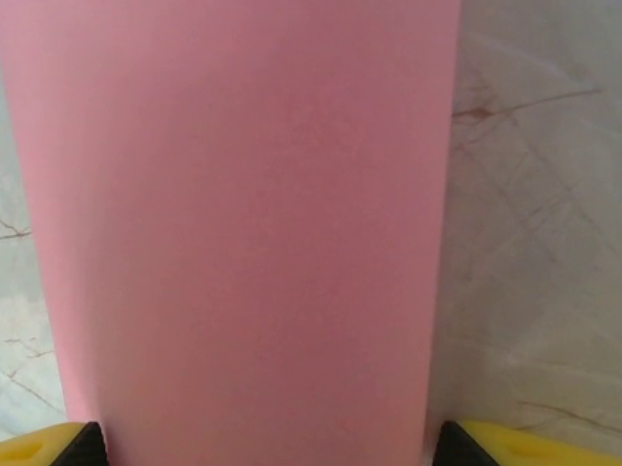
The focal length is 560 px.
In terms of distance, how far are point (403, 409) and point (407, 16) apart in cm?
5.8

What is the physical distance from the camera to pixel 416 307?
0.086 metres

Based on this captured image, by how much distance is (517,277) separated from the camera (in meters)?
0.083

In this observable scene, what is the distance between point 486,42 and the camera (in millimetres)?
75

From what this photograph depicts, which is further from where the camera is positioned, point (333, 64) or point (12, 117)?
point (12, 117)

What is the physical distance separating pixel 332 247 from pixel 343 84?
0.073ft

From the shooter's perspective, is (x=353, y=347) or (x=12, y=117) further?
(x=12, y=117)

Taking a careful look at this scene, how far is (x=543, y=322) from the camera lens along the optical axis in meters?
0.083

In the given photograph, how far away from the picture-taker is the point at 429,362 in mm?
91

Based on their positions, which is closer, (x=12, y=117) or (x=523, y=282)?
(x=523, y=282)

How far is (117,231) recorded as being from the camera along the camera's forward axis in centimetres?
8.8

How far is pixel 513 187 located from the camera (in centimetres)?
7.9

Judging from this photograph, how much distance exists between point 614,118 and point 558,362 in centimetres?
3.5

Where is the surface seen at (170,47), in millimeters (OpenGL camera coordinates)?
(-20, 26, -78)

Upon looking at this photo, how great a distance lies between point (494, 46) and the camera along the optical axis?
0.247 ft

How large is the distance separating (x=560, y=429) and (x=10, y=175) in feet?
0.367

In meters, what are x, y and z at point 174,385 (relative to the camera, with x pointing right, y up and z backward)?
(-0.022, -0.025, -0.089)

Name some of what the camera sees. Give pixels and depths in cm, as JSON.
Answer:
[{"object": "paper", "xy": [242, 223], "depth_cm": 8.1}]
